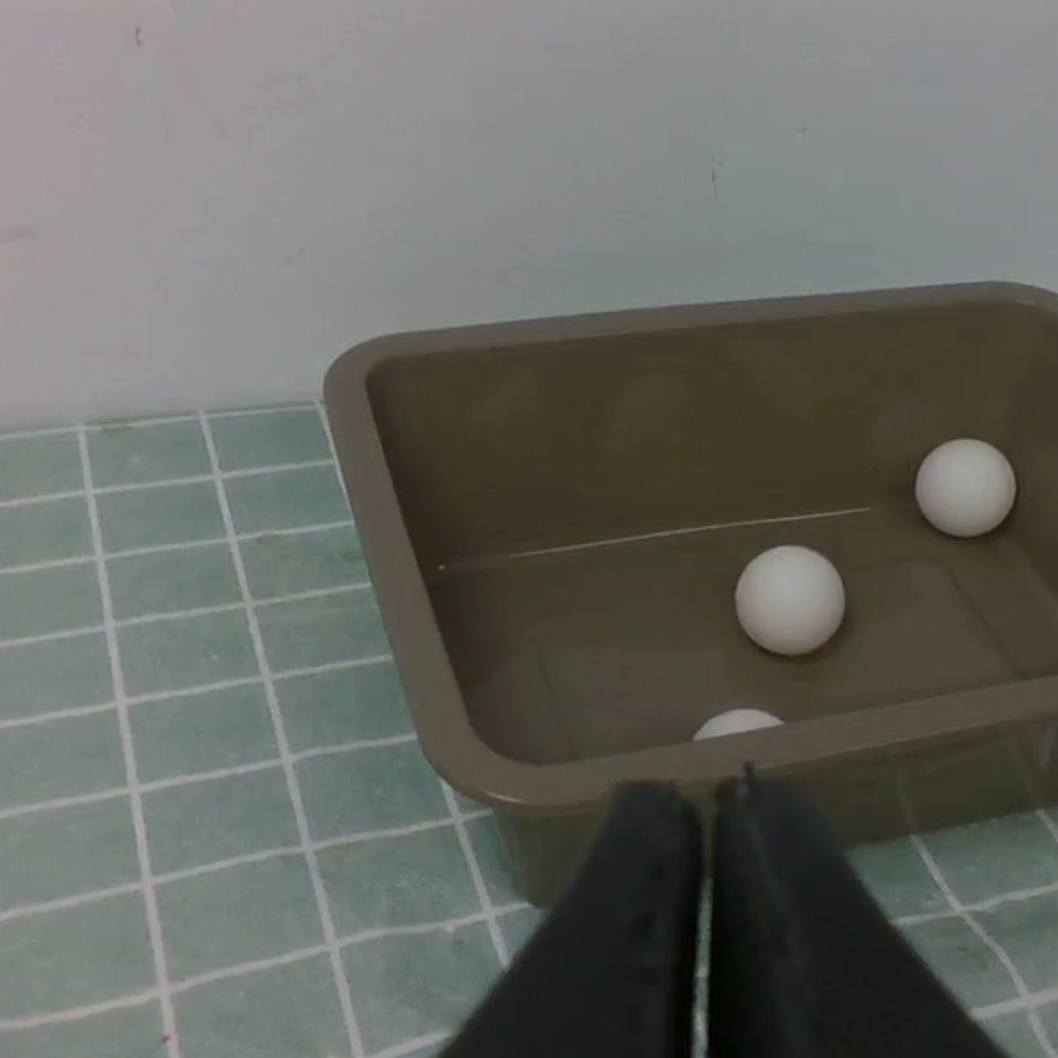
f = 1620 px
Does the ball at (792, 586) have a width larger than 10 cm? no
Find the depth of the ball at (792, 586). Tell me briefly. 57 cm or so.
